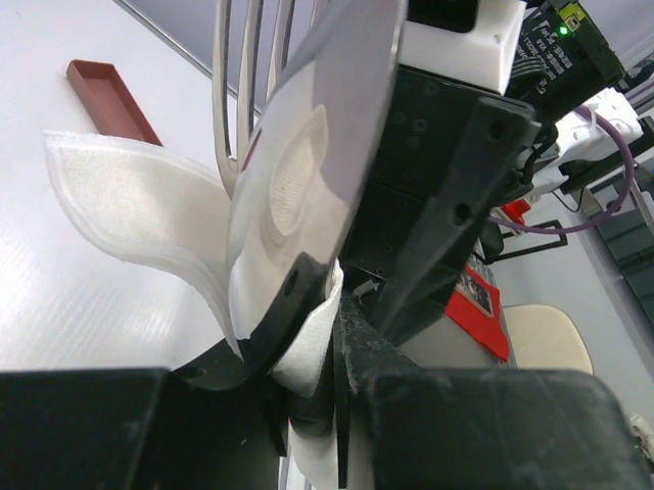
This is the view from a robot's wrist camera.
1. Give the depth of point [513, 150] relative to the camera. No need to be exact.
Approx. 149 mm.
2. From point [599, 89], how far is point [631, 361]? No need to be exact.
Approx. 2416 mm.
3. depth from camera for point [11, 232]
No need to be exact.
Approx. 302 mm.
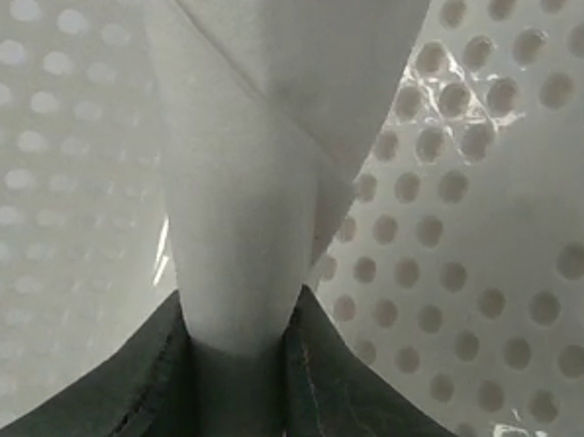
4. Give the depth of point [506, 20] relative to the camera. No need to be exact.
Approx. 178 mm.
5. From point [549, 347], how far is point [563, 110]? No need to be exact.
Approx. 52 mm.
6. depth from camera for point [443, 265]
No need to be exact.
Approx. 187 mm.
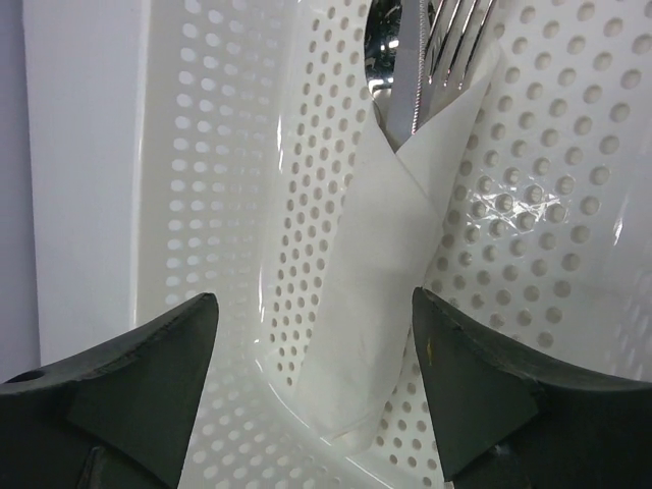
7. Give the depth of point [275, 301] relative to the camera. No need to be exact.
Approx. 279 mm.
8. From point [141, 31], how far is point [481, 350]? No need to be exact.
Approx. 213 mm.
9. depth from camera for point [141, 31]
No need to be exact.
Approx. 199 mm.
